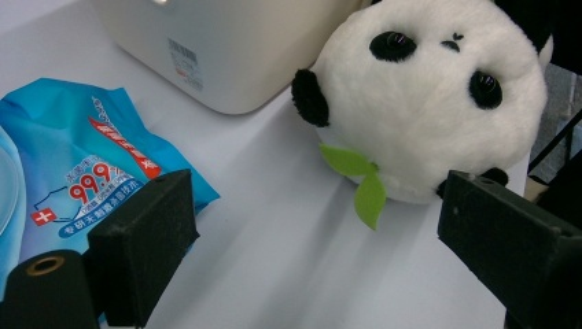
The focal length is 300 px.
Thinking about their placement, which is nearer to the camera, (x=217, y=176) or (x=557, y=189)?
(x=217, y=176)

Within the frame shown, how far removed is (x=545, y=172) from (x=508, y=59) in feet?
4.42

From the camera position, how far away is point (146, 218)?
6.8 cm

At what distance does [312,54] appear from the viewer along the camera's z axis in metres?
0.23

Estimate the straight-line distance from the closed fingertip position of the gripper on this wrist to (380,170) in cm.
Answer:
7.0

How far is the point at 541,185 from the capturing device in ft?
1.26

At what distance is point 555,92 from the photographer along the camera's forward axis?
141.8 cm

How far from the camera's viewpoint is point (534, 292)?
65 mm

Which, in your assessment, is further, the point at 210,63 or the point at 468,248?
the point at 210,63

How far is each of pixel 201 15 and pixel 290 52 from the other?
0.07 meters

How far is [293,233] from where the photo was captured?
0.20 metres

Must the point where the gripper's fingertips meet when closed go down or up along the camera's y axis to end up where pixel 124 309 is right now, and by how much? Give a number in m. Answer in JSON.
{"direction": "down", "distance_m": 0.024}

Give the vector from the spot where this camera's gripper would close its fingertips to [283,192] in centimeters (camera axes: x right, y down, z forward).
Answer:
(-1.5, 1.3, 10.1)

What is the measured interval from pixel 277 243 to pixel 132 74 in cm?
19.2

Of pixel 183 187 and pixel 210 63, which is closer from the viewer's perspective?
pixel 183 187

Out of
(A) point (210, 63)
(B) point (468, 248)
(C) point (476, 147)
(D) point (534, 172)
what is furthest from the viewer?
(D) point (534, 172)

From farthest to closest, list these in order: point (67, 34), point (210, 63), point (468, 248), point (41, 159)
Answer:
point (67, 34) → point (210, 63) → point (41, 159) → point (468, 248)

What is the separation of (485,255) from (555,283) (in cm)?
1.7

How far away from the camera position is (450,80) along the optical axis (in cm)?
14.3

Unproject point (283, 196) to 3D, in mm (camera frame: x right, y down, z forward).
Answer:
(-6, 23, 213)

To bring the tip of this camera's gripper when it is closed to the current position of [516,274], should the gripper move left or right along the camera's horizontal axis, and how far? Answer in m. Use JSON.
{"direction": "right", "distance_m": 0.044}

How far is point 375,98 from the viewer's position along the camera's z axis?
0.15 metres

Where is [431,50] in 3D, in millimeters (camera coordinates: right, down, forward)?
(70, -57, 147)

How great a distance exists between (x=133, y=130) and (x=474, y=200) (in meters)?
0.19

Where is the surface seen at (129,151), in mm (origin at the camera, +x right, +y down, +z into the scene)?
(-84, -7, 154)

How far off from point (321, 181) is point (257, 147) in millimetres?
56

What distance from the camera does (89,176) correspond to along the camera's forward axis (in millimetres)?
131
